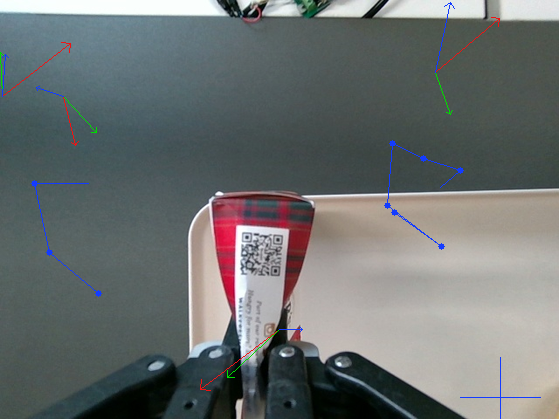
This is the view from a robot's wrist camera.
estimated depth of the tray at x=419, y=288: 29 centimetres
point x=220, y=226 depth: 12 centimetres
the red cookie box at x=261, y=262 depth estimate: 12 centimetres
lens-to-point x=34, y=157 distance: 30 centimetres
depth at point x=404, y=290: 29 centimetres
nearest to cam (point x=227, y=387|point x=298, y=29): point x=227, y=387
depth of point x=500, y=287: 29 centimetres
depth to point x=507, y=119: 30 centimetres
